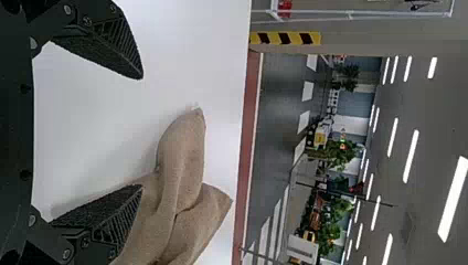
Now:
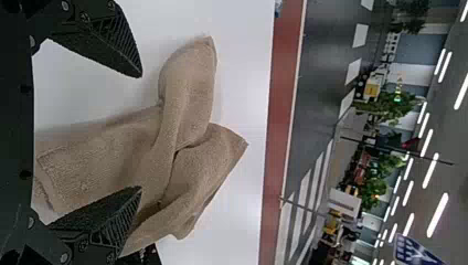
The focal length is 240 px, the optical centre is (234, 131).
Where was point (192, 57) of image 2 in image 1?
[187, 130]
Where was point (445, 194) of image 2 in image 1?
[390, 235]
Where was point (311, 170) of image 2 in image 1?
[270, 218]
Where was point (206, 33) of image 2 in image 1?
[196, 104]
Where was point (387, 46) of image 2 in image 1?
[330, 101]
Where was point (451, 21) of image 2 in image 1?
[376, 83]
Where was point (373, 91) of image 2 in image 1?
[321, 139]
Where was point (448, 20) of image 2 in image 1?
[373, 82]
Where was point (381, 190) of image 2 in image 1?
[335, 234]
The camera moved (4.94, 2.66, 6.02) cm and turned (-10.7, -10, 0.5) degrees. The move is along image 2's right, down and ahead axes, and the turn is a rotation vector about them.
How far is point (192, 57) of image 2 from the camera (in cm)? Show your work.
In image 1: (187, 130)
Lens distortion: small
Without the rotation = (187, 130) rotated by (10.7, 10, -0.5) degrees = (229, 85)
Parallax in x = 229 - 192 = 37 px
Pixels from centre = 229 - 234 = -5 px
Depth = (focal length × move right - pixels from centre × move ahead) / parallax = (240 × 4.94 - (-5) × 6.02) / 37 = (1185.6 - (-30.1)) / 37 = 1215.7 / 37 = 32.9 cm
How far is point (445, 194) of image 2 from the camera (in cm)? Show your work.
In image 1: (390, 235)
Lens distortion: small
Without the rotation = (390, 235) rotated by (10.7, 10, -0.5) degrees = (445, 194)
Parallax in x = 445 - 445 = 0 px, too small to triangulate
Estimated depth ≈ 553.2 cm
